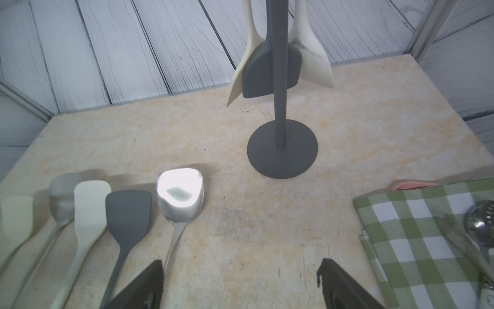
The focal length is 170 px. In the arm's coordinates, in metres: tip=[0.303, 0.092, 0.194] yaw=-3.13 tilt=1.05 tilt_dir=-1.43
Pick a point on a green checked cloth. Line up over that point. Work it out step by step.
Green checked cloth: at (426, 275)
Where the gripper would land: (272, 276)
Error right in the picture ≈ 0.180 m
Error up in the picture ≈ 0.001 m
Picture right, in the arm's axes = (cos(yaw), sin(yaw)) = (cos(-3.13), sin(-3.13)) = (-1.000, -0.012)
Picture up, in the arm's axes = (-sin(yaw), cos(yaw)) = (0.012, -1.000)
Move = error right × picture right + error up × picture up = 0.180 × (-1.000, -0.012) + 0.001 × (0.012, -1.000) = (-0.180, -0.003) m
New position = tip + move = (0.303, 0.092) + (-0.180, -0.003) = (0.123, 0.089) m
Distance to move = √((-0.180)² + (-0.003)²) = 0.180 m
Lined up before the move (within 0.02 m)? 0.180 ≥ 0.02, so no
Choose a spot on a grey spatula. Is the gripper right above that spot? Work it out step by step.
Grey spatula: at (258, 72)
Where the gripper would land: (272, 276)
Error right in the picture ≈ 0.011 m (as if seen from straight overhead; perspective puts the point's pixel left of the landing spot)
Error up in the picture ≈ 0.210 m
Picture right, in the arm's axes = (cos(yaw), sin(yaw)) = (cos(-3.13), sin(-3.13)) = (-1.000, -0.012)
Picture up, in the arm's axes = (-sin(yaw), cos(yaw)) = (0.012, -1.000)
Move = error right × picture right + error up × picture up = 0.011 × (-1.000, -0.012) + 0.210 × (0.012, -1.000) = (-0.008, -0.210) m
New position = tip + move = (0.303, 0.092) + (-0.008, -0.210) = (0.295, -0.118) m
Distance to move = √((-0.008)² + (-0.210)²) = 0.210 m
Lined up (within 0.02 m)? 0.210 ≥ 0.02, so no
